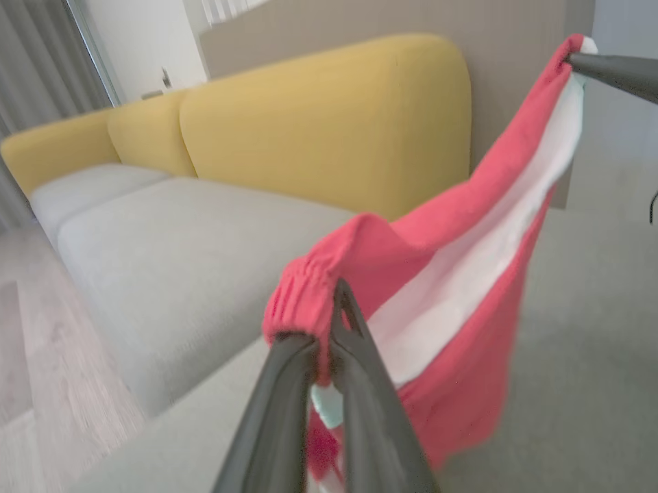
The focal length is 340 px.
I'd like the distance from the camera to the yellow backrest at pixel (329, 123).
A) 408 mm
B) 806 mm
B
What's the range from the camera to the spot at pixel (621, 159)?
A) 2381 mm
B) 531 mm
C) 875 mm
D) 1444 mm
C
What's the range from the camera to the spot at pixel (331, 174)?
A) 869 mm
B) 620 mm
A
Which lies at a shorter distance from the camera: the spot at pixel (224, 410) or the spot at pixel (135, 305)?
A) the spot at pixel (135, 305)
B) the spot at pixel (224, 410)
B
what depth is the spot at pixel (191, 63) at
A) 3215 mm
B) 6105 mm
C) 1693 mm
C
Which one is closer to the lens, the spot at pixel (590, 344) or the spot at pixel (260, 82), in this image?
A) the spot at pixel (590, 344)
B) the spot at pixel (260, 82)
A
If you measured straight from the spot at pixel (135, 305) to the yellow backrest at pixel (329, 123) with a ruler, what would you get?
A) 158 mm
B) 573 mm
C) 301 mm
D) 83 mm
B
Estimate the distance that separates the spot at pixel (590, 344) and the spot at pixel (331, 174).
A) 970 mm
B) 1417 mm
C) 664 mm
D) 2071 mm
C
